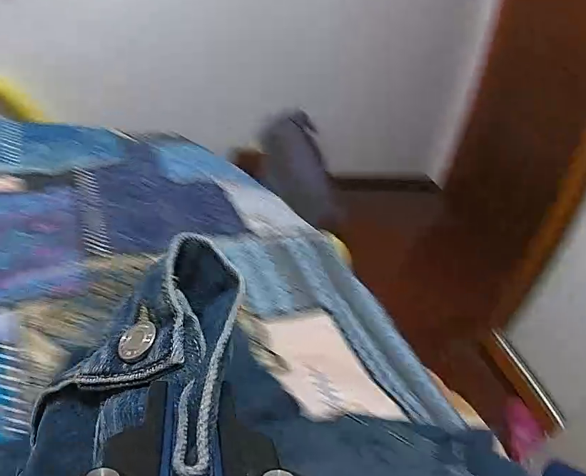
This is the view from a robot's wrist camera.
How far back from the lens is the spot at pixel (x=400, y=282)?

I'd say 1.637 m.

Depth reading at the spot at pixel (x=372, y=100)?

Its depth is about 1.920 m.

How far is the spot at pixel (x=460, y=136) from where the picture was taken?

2.180 m or so.

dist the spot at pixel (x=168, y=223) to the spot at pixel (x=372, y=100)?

I get 1.597 m.

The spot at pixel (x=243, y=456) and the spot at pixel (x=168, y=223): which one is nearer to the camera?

The spot at pixel (x=243, y=456) is closer.

